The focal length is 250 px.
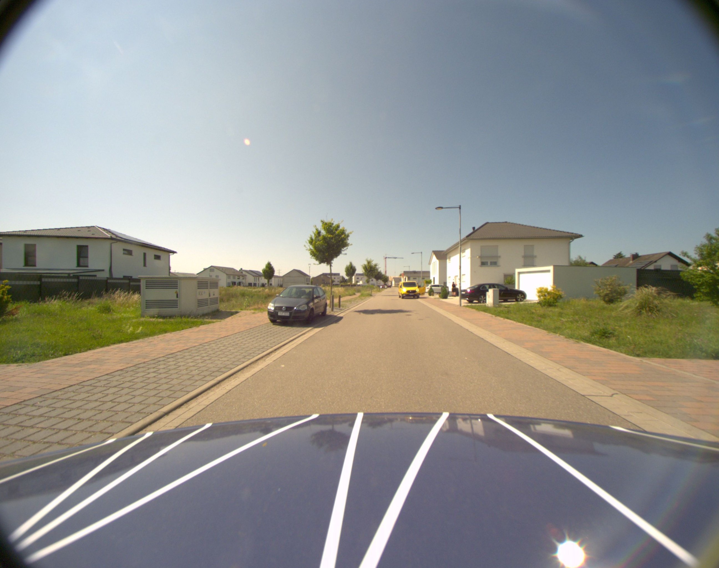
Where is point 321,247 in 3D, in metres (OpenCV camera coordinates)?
(-2.19, -2.21, 14.11)

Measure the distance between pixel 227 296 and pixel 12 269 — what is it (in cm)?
1870

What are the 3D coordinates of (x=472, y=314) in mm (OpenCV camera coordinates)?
(5585, 1366, 12600)

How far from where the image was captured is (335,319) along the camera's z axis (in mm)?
12107

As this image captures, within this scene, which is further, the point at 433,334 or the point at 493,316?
the point at 493,316

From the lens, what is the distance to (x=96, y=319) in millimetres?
10105

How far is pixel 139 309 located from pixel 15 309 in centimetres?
416

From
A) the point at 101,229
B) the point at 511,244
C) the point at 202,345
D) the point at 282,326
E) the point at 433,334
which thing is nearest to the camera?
the point at 202,345

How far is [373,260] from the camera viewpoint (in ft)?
130

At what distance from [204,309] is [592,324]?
15363 mm

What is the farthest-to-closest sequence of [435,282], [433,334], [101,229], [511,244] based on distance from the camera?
[435,282], [101,229], [511,244], [433,334]

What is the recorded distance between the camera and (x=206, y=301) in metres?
11.7

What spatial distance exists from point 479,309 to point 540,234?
52.7ft

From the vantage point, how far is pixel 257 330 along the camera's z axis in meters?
8.90

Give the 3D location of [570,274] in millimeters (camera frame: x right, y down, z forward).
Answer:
(14408, -824, 17337)

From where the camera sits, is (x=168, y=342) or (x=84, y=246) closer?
(x=168, y=342)

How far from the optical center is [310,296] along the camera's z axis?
1139cm

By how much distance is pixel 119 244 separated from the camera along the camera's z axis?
1065 inches

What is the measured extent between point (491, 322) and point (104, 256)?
35.3 meters

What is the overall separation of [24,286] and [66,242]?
14.0 m

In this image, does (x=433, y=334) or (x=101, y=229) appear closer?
(x=433, y=334)

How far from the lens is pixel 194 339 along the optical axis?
7.36m

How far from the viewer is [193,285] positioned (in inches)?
414
